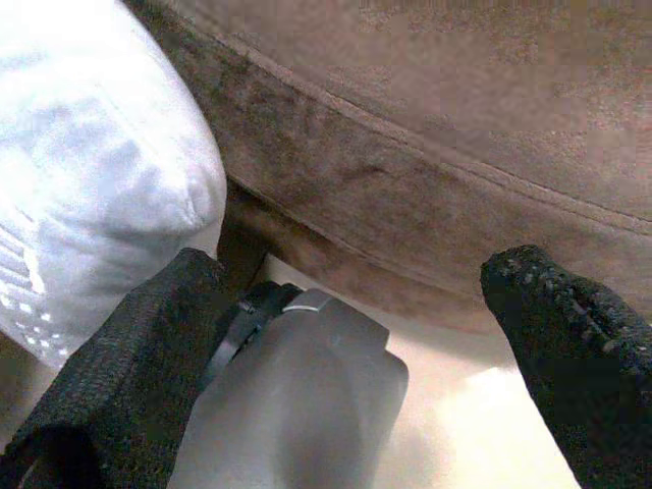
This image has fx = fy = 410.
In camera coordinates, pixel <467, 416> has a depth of 52.1 cm.
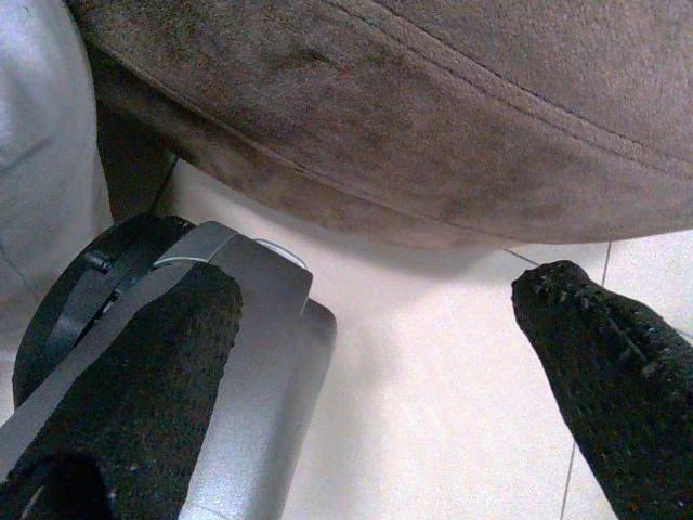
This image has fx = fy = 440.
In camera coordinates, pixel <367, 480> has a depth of 49.2 cm.
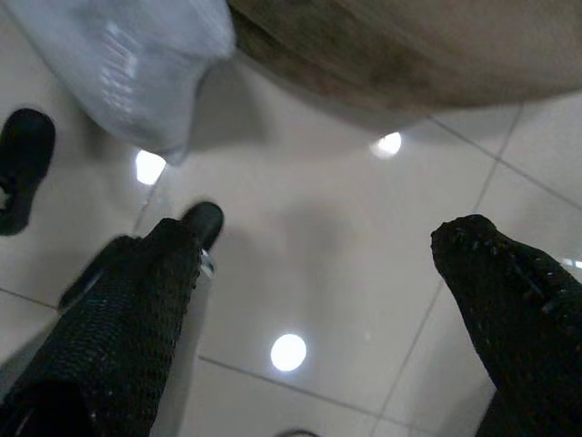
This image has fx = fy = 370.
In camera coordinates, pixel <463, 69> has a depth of 37.7 cm.
